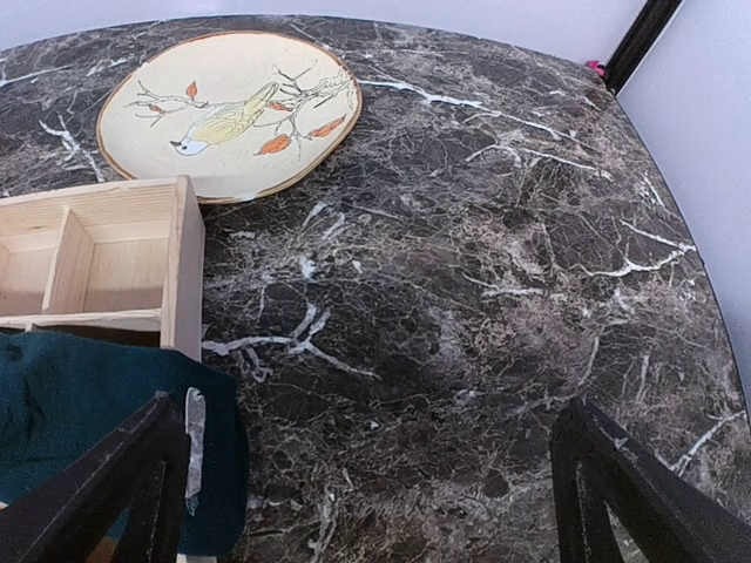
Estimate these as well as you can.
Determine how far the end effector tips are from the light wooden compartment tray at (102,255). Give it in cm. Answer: 22.2 cm.
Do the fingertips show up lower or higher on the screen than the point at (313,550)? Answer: Higher.
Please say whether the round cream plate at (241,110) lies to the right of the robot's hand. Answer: No.
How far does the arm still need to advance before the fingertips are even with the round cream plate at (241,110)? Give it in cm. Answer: 25.5 cm.
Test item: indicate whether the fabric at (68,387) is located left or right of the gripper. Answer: Left.
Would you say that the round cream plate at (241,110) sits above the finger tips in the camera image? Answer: Yes.
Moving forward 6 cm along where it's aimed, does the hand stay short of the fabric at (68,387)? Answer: No.
